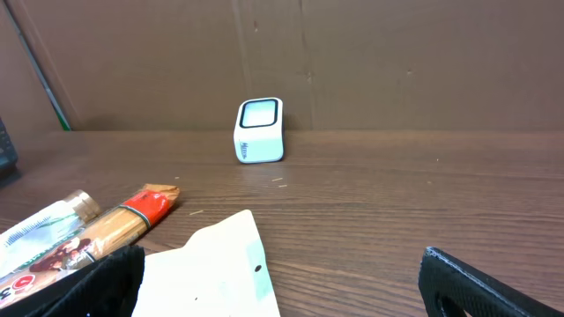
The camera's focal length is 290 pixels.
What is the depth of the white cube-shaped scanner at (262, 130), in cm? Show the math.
Physical size ≈ 8.9 cm
Endpoints: (234, 131), (282, 130)
Size in the image = √((282 − 234)² + (131 − 130)²) = 48 px
Distance = focal length × physical size ÷ size in the image = 290 × 8.9 ÷ 48 = 53.8 cm
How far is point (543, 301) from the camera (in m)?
0.245
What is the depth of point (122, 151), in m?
0.694
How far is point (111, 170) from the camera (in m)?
0.603
